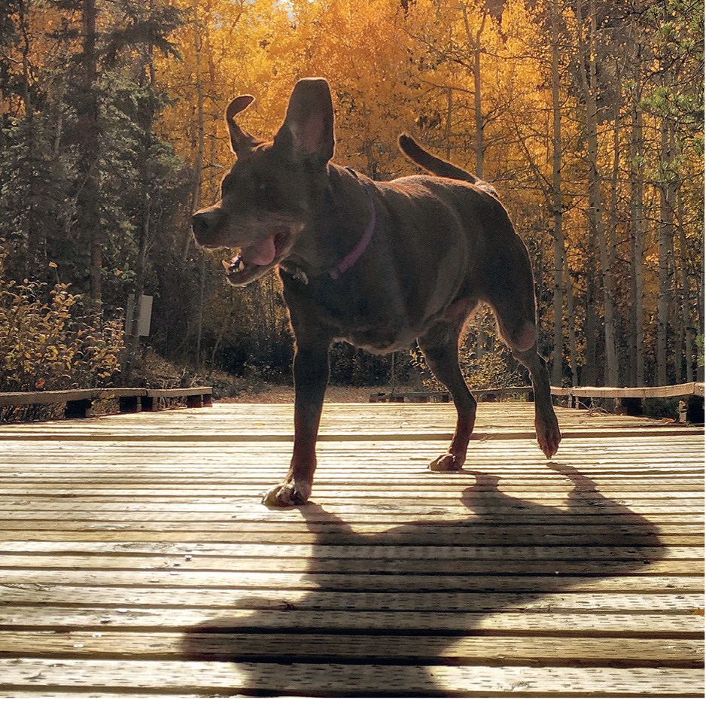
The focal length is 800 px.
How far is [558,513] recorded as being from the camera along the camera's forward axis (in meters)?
2.60

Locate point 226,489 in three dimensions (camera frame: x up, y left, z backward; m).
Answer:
(-0.52, 0.48, -3.03)

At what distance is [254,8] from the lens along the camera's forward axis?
17.1 m

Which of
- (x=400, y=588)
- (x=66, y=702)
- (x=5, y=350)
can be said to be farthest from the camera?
(x=5, y=350)

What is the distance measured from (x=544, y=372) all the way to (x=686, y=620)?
194 cm

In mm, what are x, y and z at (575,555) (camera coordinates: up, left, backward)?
(-537, -587, -2109)

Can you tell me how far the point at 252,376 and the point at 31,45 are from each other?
27.2 feet

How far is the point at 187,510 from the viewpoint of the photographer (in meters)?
2.66

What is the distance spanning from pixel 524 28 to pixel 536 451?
497 inches

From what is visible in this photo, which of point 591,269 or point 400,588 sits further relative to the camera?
point 591,269

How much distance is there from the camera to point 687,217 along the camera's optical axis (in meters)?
16.1

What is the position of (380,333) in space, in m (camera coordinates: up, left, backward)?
(0.06, -0.09, -2.76)

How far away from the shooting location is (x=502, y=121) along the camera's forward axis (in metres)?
15.0

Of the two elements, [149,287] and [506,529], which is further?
[149,287]

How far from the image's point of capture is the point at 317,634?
1.55m

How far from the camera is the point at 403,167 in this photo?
1554 cm

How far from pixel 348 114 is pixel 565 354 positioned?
8.61 m

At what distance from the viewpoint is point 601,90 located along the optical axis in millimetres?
15695

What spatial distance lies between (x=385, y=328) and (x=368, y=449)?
1.58 metres

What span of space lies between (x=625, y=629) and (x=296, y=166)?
5.34 ft

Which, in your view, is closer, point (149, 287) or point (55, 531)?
point (55, 531)

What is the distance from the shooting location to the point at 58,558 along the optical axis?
2.09 m

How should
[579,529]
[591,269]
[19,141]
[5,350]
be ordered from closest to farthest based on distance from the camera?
[579,529], [5,350], [19,141], [591,269]
